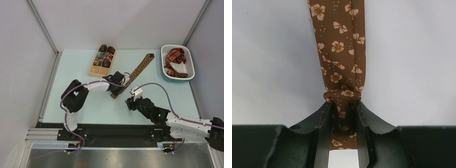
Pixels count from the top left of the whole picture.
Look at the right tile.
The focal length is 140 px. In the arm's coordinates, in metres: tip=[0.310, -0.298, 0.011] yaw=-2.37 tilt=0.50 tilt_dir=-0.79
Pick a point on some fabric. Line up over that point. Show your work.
Fabric: at (338, 66)
Where the gripper would land: (343, 101)
Error right in the picture ≈ -0.003 m
Error up in the picture ≈ 0.042 m
Picture right, in the arm's axes = (cos(yaw), sin(yaw)) = (cos(-2.37), sin(-2.37)) = (-0.717, -0.697)
Picture up, in the arm's axes = (-sin(yaw), cos(yaw)) = (0.697, -0.717)
Move = error right × picture right + error up × picture up = -0.003 × (-0.717, -0.697) + 0.042 × (0.697, -0.717) = (0.031, -0.028) m
Goal = tip + move = (0.310, -0.298) + (0.031, -0.028) = (0.341, -0.326) m
Length of the move = √(0.031² + (-0.028)²) = 0.042 m
Lined up before moving (within 0.02 m)? 0.042 ≥ 0.02, so no
